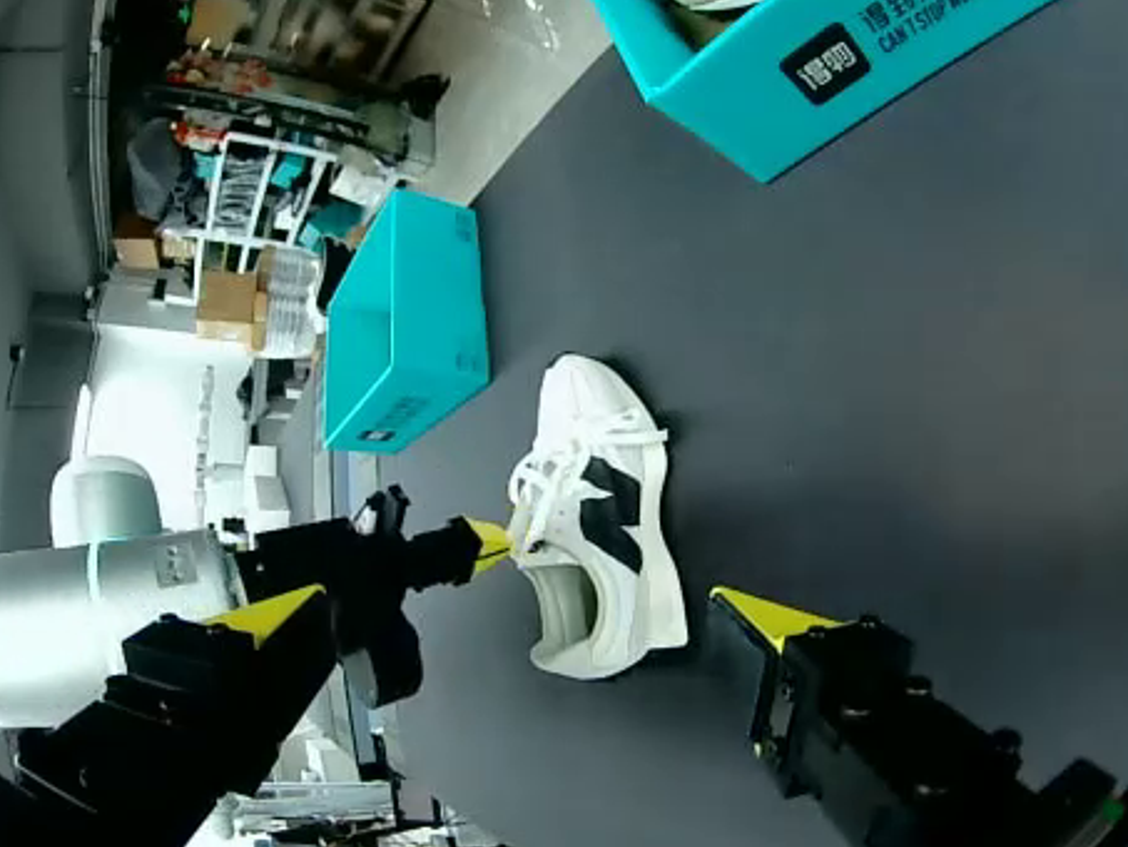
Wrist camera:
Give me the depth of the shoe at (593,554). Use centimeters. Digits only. 38.0
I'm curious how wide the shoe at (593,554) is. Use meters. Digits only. 0.124
